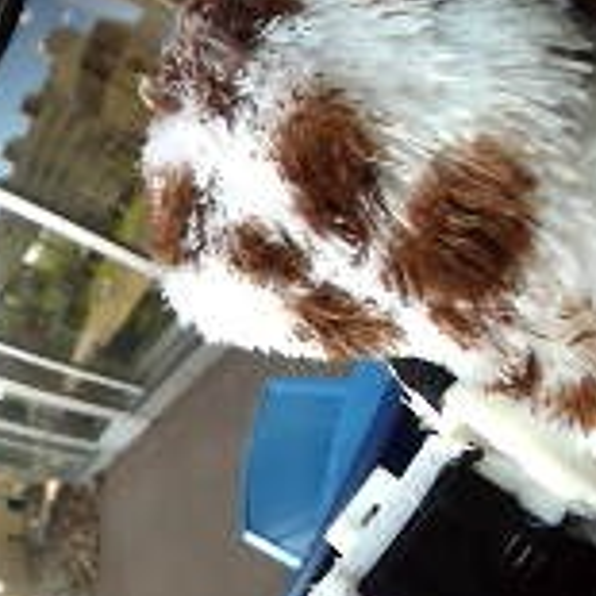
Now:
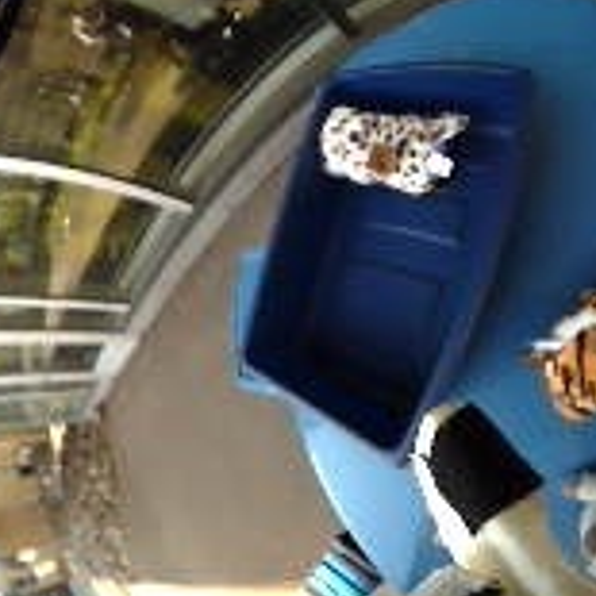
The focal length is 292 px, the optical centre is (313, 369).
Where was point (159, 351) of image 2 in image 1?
[165, 444]
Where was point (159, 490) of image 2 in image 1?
[140, 585]
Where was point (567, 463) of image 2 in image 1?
out of view
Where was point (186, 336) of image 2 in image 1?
[197, 436]
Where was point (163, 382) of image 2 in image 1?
[164, 477]
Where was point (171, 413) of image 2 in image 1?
[166, 512]
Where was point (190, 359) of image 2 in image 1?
[196, 462]
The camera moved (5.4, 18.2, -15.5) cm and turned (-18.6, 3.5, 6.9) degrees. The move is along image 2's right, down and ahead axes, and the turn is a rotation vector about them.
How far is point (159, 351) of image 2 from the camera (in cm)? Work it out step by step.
Match in image 1: (165, 444)
Lens distortion: too large to triangulate
Depth: about 236.7 cm
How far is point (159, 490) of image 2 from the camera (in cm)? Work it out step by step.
Match in image 1: (140, 585)
Lens distortion: too large to triangulate
Depth: about 252.6 cm
